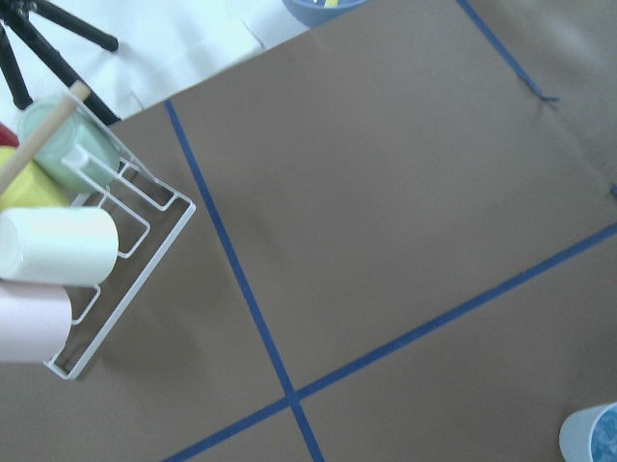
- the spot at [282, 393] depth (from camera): 45.0 centimetres
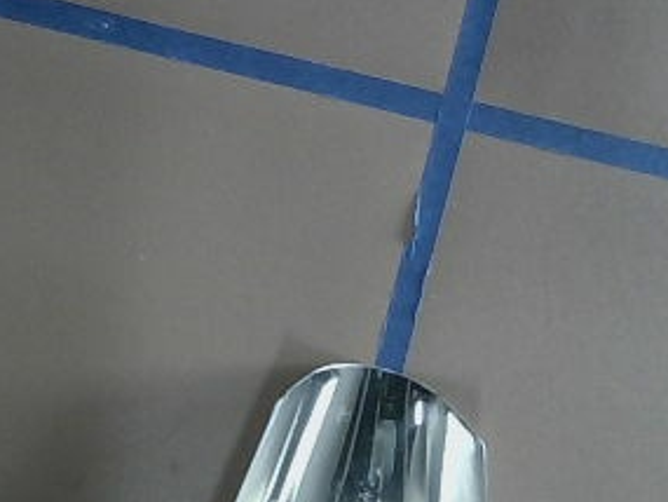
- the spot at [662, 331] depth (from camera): 37.0 centimetres
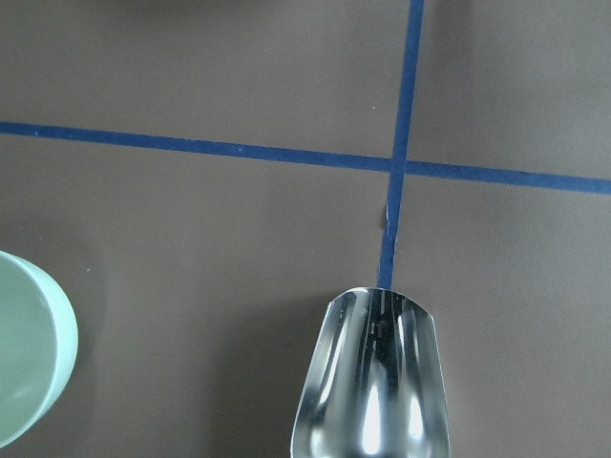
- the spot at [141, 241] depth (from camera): 33.6 centimetres
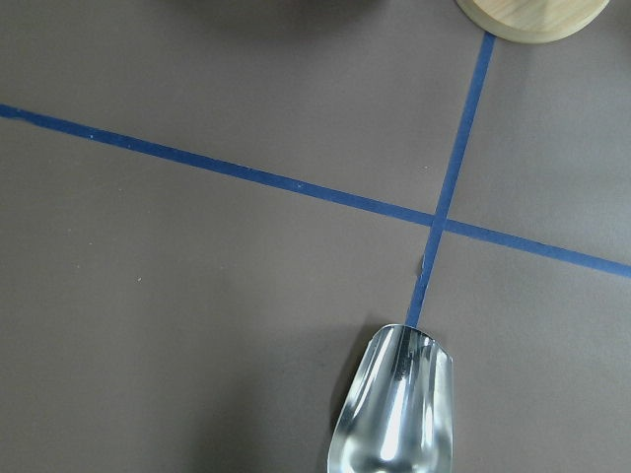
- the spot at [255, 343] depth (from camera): 37.3 centimetres
